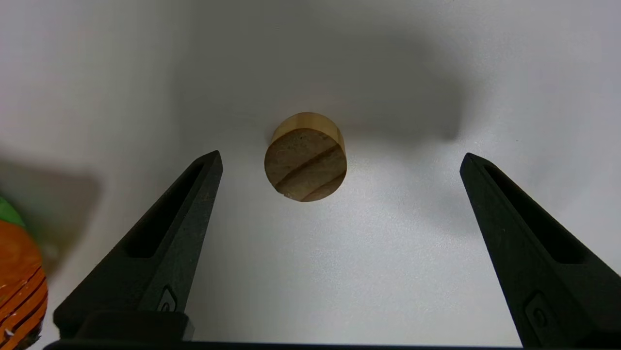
Give the depth of the point at (251, 217) relative to the camera. In centimetres, please. 16.2cm
Where along the depth axis is the table at (339, 272), counting from the camera? In centimetres, please. 17.7cm
Quick one: depth of the point at (55, 260)? In centimetres, please. 17.4cm
Looking at this photo, is the point at (386, 258) farther from the camera than the point at (384, 333)? Return a boolean. False
How far is the point at (118, 271) from me, looking through this camera? In centimetres, please. 6.8cm
Distance of the point at (303, 96) from the lens? In centimetres, please. 13.3cm
